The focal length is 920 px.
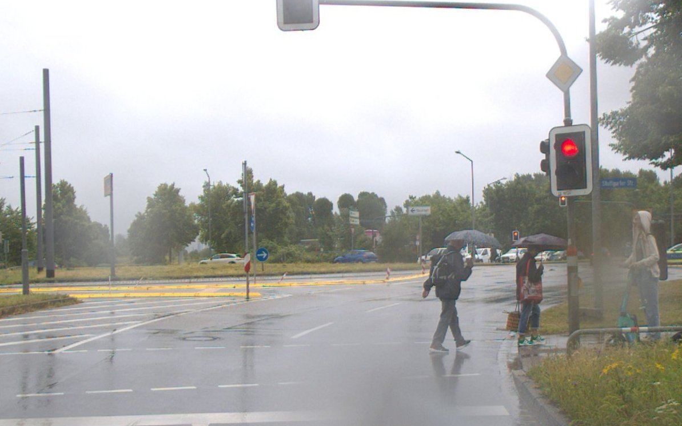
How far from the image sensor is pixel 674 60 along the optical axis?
21.1 metres

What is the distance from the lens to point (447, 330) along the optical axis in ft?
45.4

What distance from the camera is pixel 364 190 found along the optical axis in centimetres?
5134

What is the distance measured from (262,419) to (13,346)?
7.36m

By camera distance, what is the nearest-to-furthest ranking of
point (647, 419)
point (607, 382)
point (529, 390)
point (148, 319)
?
point (647, 419) < point (607, 382) < point (529, 390) < point (148, 319)

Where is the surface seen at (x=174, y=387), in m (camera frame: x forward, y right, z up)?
(10.17, -1.83, -1.84)

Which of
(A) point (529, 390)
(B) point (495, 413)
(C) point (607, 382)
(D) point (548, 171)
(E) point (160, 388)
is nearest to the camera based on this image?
(C) point (607, 382)

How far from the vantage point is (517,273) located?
48.2 ft

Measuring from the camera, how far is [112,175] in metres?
37.7

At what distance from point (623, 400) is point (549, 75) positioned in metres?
7.99

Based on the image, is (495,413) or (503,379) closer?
(495,413)

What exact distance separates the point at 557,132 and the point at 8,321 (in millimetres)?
11599

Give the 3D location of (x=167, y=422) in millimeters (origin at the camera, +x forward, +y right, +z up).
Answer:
(8128, -1527, -1764)

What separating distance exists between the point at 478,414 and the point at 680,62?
1665 centimetres

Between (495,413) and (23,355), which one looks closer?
(495,413)

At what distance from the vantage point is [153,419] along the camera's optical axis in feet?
26.8

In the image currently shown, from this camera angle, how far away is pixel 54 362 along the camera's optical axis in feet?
40.4

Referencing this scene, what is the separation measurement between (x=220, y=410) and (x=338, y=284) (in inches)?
993

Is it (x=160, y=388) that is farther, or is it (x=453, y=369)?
(x=453, y=369)

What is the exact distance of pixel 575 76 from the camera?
13.8 m

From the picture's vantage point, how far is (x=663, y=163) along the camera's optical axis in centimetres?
2461

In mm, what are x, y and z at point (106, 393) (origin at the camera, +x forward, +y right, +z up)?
(9784, -2474, -1823)

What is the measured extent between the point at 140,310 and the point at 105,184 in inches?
689
